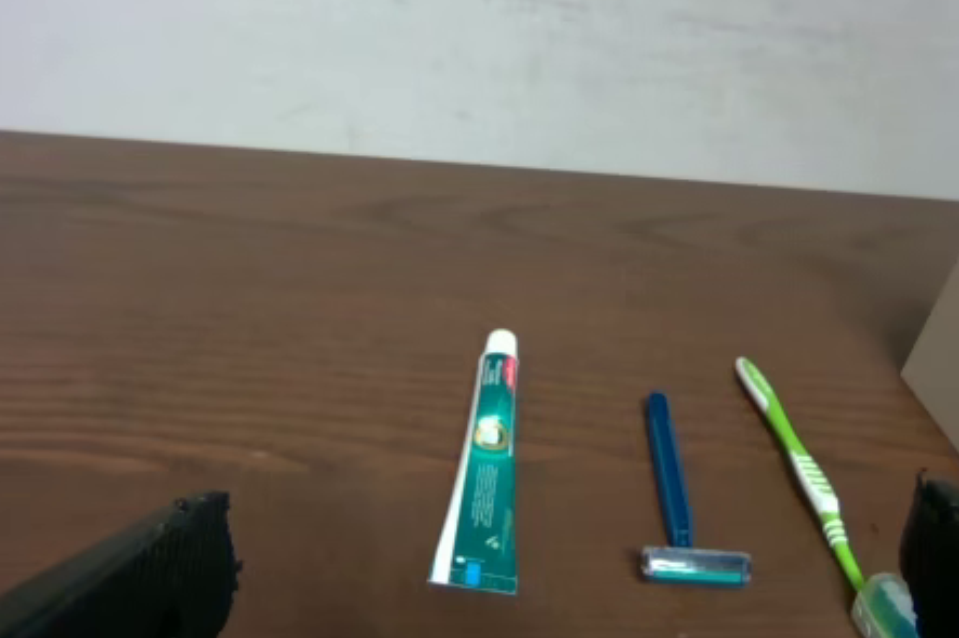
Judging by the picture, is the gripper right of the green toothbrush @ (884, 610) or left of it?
Left

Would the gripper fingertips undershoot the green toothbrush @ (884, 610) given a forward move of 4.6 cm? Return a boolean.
True

